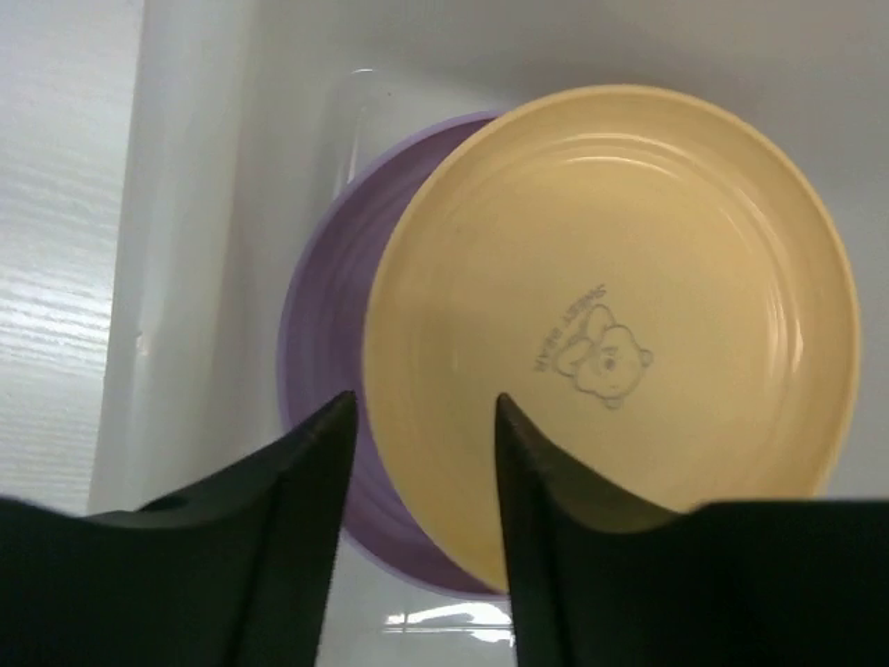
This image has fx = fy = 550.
gap between jaw tips and the lilac plate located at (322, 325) in cm?
Answer:
6.9
